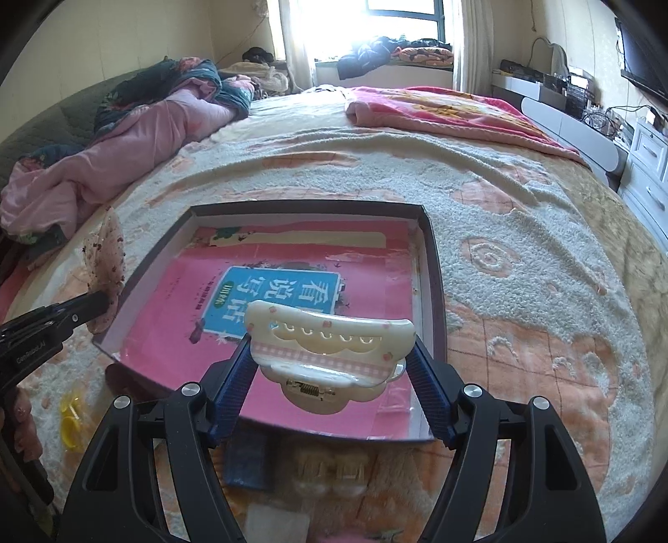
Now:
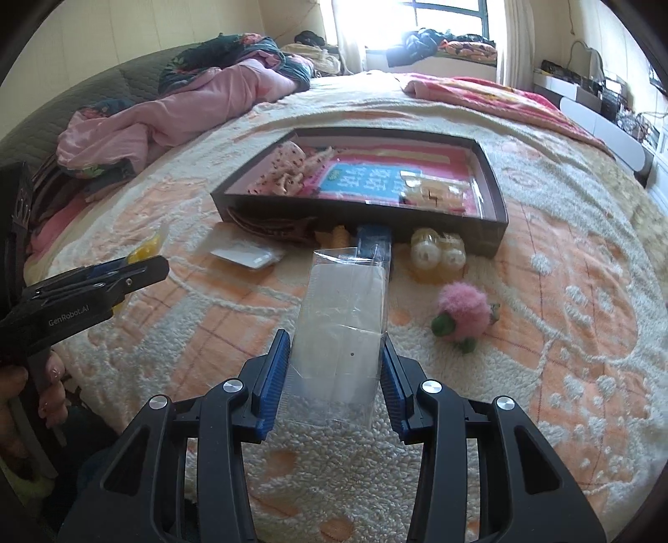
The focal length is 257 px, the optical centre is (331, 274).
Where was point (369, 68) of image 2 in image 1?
[319, 82]
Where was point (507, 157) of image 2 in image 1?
[469, 215]
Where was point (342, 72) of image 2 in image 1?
[291, 89]
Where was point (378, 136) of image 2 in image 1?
[288, 212]
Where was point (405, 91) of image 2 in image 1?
[347, 113]
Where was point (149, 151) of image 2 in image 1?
[79, 211]
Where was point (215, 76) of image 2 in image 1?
[140, 117]
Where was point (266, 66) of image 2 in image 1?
[199, 95]
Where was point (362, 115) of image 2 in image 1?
[286, 162]
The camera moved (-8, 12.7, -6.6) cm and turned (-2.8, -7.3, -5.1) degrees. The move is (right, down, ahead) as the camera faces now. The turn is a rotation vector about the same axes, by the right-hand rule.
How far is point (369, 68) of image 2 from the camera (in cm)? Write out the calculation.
Match in image 1: (319, 82)
Lens distortion: too large to triangulate
Depth by eye ≈ 201.5 cm
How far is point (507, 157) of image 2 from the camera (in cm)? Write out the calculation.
Match in image 1: (469, 215)
Lens distortion: too large to triangulate
Depth by eye ≈ 32.9 cm
